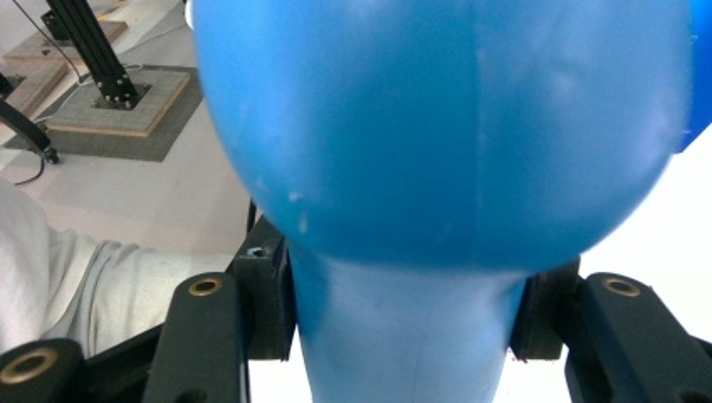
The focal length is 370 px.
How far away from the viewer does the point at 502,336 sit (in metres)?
0.074

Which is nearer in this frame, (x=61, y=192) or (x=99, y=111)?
(x=61, y=192)

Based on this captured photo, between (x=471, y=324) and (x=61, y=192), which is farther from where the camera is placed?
(x=61, y=192)

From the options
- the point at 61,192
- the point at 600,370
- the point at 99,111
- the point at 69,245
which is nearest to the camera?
the point at 600,370

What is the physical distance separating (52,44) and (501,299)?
221.1 cm

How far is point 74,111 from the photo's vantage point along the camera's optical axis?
4.416 feet

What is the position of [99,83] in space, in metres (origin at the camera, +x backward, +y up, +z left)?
(-1.303, 0.425, 0.920)

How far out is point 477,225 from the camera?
0.147ft

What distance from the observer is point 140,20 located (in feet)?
6.115

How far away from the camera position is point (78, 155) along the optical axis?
48.90 inches

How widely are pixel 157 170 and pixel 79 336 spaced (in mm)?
963

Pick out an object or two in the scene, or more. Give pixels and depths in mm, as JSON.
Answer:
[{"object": "bottle", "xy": [437, 126], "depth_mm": 40}]

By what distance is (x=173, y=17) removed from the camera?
1886 mm

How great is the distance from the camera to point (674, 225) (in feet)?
0.963

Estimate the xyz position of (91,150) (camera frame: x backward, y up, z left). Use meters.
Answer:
(-1.258, 0.176, 0.917)

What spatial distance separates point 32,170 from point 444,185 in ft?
5.208

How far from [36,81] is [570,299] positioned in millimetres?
1985

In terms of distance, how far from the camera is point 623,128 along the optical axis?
41mm
